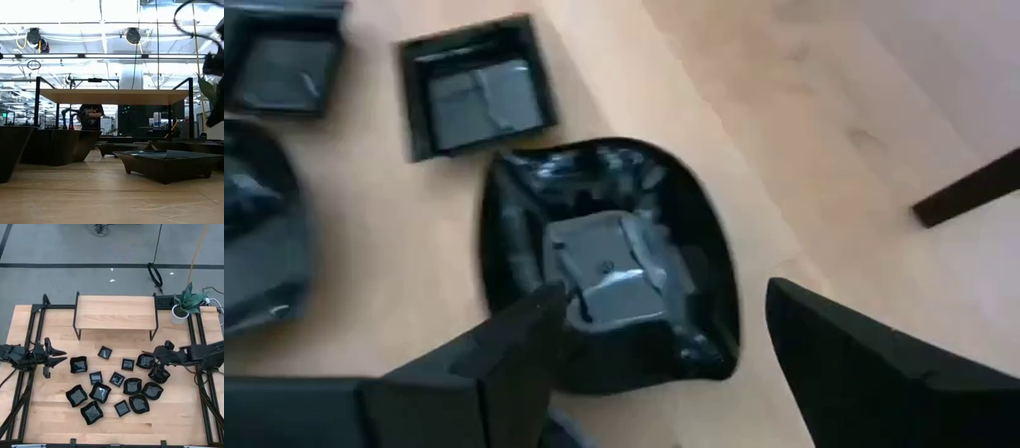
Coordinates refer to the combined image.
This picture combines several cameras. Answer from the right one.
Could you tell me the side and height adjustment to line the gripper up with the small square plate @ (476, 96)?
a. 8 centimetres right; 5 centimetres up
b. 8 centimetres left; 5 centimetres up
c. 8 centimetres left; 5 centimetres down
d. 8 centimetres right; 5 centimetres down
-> b. 8 centimetres left; 5 centimetres up
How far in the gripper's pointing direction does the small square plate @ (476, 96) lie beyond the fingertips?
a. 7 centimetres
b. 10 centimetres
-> b. 10 centimetres
